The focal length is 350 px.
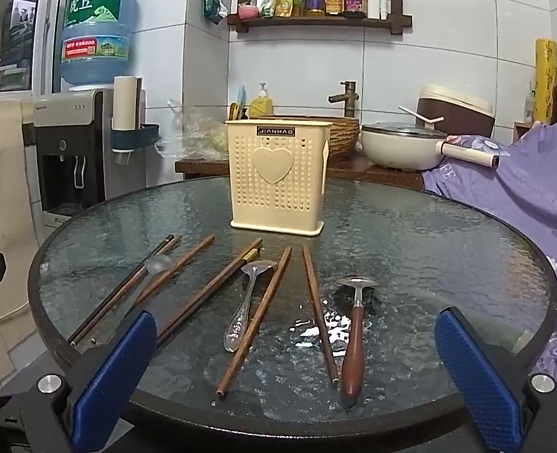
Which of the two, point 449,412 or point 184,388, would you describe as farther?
point 184,388

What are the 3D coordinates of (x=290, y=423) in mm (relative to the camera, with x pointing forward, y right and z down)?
(183, 6, 118)

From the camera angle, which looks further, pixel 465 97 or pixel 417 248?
pixel 465 97

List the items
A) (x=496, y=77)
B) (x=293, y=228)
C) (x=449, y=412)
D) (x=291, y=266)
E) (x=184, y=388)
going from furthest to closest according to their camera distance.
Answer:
(x=496, y=77)
(x=293, y=228)
(x=291, y=266)
(x=184, y=388)
(x=449, y=412)

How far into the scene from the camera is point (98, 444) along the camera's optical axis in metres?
0.065

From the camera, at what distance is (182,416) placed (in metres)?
0.182

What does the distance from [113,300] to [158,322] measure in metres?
0.058

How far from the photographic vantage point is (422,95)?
1132mm

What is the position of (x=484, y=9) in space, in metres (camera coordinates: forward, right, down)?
(1.067, 0.874, -0.918)

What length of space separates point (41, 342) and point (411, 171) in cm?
149.0

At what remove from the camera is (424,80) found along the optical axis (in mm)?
1249

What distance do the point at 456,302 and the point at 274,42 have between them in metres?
1.364

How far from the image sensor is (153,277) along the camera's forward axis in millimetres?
347

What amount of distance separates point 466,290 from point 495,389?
30.9cm

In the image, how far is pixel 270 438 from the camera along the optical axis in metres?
0.173

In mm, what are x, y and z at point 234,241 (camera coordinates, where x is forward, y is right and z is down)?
(464, -59, 21)

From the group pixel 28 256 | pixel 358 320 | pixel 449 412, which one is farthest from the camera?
pixel 28 256

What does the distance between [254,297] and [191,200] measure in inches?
14.84

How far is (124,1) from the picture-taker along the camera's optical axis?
2.943 ft

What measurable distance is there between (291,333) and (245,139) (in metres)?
0.287

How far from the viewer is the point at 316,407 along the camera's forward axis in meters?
0.198

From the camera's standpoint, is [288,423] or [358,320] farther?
[358,320]

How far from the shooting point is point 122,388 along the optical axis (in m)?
0.083
